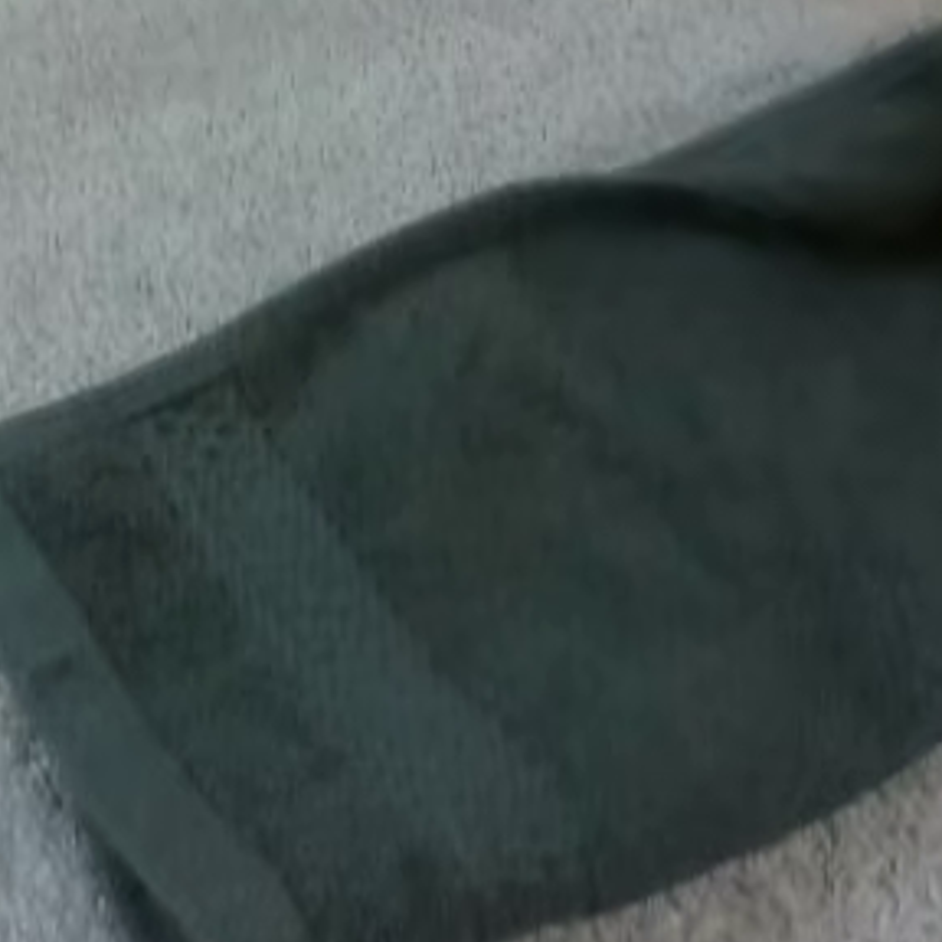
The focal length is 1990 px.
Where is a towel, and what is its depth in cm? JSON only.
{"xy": [570, 544], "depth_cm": 39.9}
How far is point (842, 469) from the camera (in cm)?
42.0
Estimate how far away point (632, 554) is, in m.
0.401
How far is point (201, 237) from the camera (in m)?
0.427
